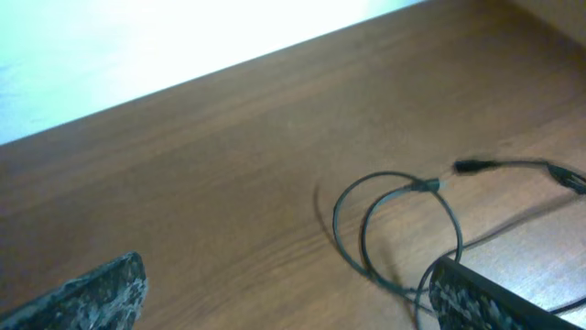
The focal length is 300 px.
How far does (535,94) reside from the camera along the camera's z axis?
1.970ft

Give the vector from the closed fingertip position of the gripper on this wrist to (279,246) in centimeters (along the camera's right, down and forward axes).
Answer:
(-1.9, 8.4, 34.2)

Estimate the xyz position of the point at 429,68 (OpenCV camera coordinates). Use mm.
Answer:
(294, -210, 637)

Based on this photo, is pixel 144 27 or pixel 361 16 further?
pixel 361 16

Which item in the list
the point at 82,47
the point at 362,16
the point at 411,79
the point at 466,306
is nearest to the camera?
the point at 466,306

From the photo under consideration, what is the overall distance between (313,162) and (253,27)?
302 millimetres

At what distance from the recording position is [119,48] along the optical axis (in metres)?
0.494

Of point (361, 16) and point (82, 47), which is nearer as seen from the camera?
point (82, 47)

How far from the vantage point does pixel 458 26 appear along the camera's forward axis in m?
0.714

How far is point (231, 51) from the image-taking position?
606mm

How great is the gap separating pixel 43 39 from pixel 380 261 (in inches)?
23.21

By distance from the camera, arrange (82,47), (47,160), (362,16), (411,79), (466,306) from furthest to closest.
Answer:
(362,16) → (411,79) → (47,160) → (82,47) → (466,306)

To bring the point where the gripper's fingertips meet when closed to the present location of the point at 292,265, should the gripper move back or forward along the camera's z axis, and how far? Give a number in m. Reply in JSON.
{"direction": "forward", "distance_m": 0.328}

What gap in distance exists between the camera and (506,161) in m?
0.516

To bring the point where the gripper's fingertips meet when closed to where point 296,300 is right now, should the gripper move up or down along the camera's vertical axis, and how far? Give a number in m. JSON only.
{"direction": "down", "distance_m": 0.147}

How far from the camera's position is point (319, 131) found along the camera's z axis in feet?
1.792

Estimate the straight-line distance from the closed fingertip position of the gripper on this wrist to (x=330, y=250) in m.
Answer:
0.355

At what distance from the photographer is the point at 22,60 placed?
0.440m

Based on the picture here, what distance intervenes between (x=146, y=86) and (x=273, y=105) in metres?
0.249

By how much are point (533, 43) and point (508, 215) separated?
1.568ft

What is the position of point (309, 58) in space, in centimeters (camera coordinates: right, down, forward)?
(3.6, -23.4, 64.8)

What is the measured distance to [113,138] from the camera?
1.746 feet

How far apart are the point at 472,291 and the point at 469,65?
0.706 metres

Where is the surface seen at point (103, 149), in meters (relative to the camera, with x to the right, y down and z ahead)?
(-0.335, -0.028, 0.519)

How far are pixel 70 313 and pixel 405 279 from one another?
427 mm

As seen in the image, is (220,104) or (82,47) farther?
(220,104)

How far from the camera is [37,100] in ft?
1.621
